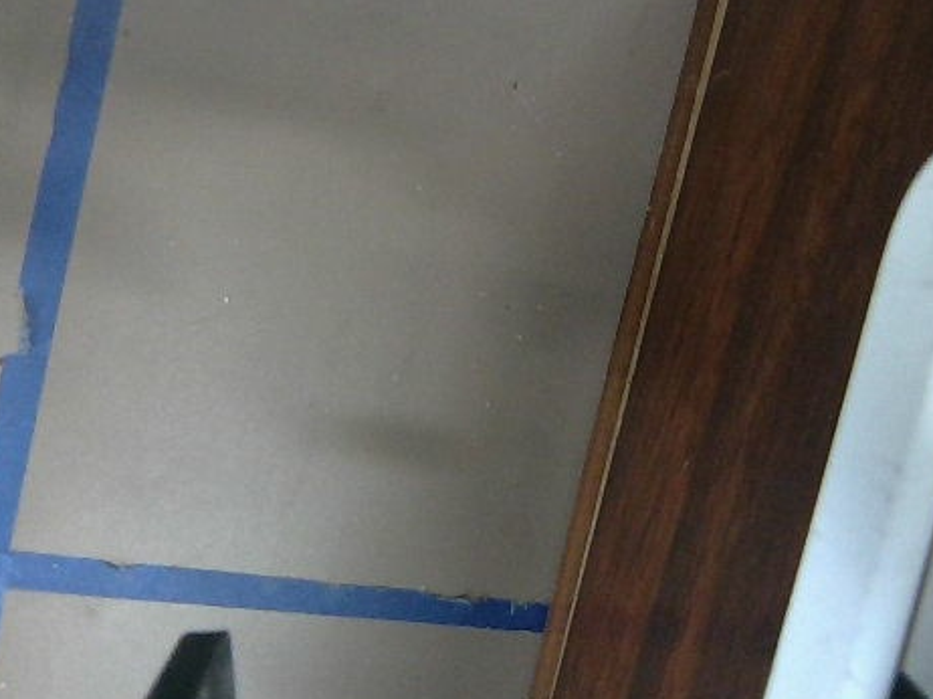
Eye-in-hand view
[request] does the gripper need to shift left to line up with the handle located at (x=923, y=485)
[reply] nope
